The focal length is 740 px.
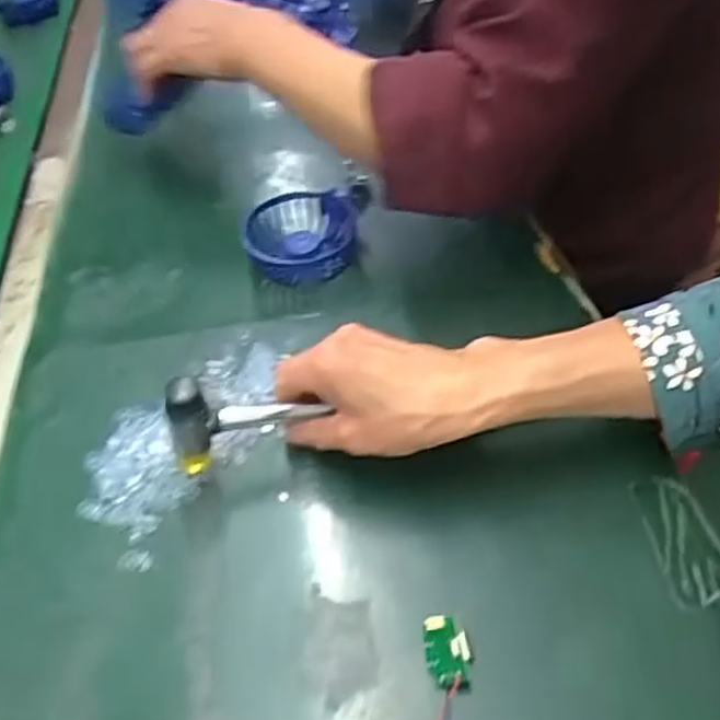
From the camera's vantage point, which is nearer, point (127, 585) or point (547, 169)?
point (127, 585)

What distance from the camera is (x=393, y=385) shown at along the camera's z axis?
1.298 feet

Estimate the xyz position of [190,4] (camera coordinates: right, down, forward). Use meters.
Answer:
(-0.129, -0.271, 0.561)

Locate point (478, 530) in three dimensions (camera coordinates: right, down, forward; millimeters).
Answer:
(68, 98, 428)

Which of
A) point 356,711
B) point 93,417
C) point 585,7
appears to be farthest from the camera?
point 93,417

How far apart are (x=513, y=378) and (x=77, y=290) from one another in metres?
0.362

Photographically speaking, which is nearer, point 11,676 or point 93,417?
point 11,676

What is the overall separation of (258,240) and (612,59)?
11.12 inches

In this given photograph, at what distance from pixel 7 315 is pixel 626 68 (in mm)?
490

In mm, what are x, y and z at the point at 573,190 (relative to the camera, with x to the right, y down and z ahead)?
(162, -128, 557)

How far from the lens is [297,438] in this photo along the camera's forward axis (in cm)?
45.4

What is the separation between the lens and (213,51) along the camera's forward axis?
572mm

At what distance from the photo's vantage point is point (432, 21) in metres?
0.651

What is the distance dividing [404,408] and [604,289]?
1.286ft

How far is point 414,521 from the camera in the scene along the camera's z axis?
1.424ft

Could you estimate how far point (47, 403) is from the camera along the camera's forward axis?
1.661 ft

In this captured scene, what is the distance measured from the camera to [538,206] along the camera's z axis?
55.6 cm

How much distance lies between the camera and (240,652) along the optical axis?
1.248ft

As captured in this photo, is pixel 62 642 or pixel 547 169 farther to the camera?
pixel 547 169

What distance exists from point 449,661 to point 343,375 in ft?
0.495

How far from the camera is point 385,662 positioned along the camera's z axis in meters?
0.373

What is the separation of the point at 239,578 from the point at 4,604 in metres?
0.127

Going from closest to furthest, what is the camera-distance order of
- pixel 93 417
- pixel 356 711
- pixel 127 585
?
pixel 356 711 → pixel 127 585 → pixel 93 417
